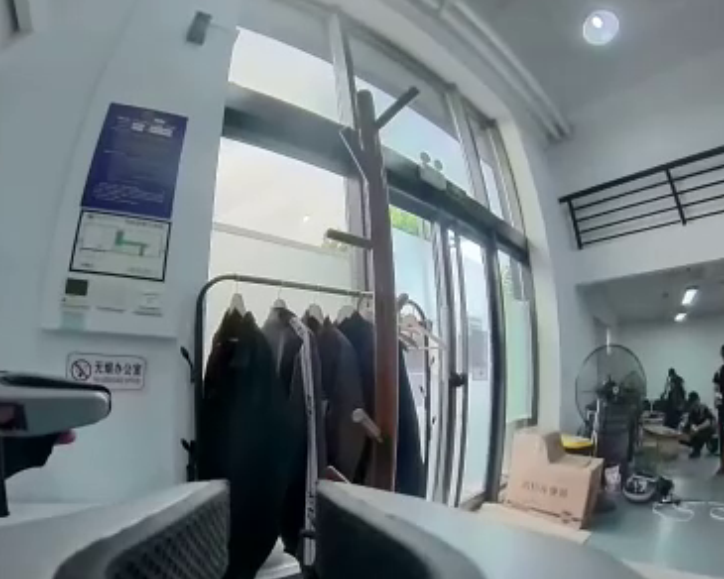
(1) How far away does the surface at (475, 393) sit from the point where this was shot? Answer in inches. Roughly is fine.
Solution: 95 in.
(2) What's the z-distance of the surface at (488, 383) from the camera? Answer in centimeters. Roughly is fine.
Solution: 260 cm.
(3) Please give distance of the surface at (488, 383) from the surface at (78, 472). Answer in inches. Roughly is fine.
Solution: 113 in.
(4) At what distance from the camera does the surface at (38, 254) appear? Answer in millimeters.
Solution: 555 mm.
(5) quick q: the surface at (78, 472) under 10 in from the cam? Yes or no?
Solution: No.
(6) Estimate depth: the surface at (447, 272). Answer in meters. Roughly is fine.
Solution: 2.36 m.
